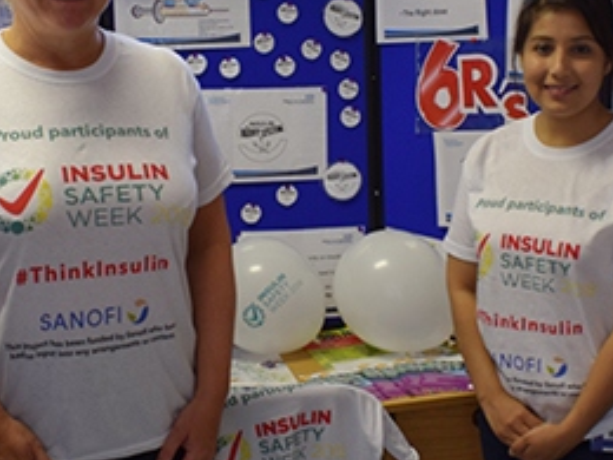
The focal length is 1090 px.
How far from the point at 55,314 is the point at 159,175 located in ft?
0.88

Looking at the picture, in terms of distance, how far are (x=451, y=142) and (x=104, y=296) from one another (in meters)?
1.37

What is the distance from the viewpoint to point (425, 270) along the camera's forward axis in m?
2.57

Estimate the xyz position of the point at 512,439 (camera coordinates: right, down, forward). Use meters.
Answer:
(0.37, 0.37, 1.96)

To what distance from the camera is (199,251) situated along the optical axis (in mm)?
1889

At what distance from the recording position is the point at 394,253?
258 centimetres

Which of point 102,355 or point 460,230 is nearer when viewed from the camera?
point 102,355

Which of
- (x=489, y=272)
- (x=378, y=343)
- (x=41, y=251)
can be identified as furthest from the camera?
(x=378, y=343)

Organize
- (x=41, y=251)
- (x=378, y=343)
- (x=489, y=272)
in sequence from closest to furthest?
1. (x=41, y=251)
2. (x=489, y=272)
3. (x=378, y=343)

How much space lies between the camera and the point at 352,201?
291cm

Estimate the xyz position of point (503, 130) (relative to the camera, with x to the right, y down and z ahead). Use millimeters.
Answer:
(380, -191, 2090)

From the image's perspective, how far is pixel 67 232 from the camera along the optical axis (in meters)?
1.67

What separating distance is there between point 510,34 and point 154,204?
4.52ft

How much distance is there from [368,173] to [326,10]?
44 centimetres

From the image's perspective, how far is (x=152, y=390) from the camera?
5.76 ft

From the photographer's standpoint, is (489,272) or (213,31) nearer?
(489,272)

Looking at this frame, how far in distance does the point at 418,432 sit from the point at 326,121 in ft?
2.79

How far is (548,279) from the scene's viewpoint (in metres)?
1.91

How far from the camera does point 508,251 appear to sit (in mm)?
1952

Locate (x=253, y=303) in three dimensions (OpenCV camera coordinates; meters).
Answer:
(-0.12, 0.17, 2.56)

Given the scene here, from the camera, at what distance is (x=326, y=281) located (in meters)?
2.92

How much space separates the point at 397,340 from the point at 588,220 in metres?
0.85

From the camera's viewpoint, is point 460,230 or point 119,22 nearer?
point 460,230
